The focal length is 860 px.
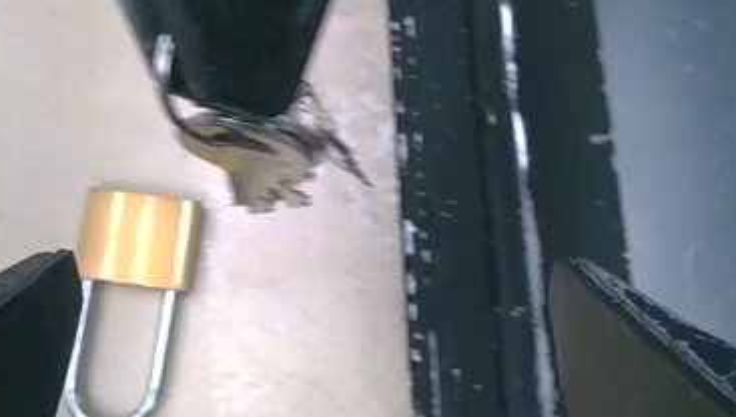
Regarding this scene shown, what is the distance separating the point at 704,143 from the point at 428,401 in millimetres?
196

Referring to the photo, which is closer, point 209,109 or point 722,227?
point 209,109

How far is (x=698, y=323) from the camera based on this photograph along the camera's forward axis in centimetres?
42.8

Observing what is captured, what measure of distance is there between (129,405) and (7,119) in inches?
6.36

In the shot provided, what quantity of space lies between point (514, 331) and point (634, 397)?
1.071 feet

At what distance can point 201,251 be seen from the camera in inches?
17.09

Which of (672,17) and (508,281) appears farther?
(672,17)

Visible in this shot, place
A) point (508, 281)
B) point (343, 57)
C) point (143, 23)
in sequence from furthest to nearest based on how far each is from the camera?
point (343, 57), point (508, 281), point (143, 23)

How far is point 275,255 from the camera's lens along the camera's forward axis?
435 mm

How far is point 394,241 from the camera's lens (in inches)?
17.30

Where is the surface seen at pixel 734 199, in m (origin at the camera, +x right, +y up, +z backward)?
(0.188, 0.005, -0.443)

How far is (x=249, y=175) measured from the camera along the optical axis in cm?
11.5

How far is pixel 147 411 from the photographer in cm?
41.1

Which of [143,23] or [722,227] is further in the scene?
[722,227]

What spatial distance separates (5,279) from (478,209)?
32.9cm

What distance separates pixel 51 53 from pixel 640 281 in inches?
12.91

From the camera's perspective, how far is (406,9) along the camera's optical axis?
464 millimetres

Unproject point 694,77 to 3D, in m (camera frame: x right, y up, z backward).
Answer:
(0.174, 0.070, -0.456)

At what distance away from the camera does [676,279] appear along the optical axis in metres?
0.433

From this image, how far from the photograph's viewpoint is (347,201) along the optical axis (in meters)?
0.443

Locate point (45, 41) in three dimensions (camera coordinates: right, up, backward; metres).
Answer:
(-0.174, 0.090, -0.455)

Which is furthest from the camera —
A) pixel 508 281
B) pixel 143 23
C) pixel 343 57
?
pixel 343 57

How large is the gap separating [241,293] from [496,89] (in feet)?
0.552
